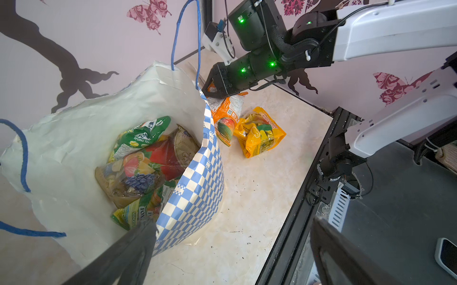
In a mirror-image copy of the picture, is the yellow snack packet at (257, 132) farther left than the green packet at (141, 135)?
Yes
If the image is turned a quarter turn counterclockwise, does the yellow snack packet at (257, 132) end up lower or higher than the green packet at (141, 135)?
Higher
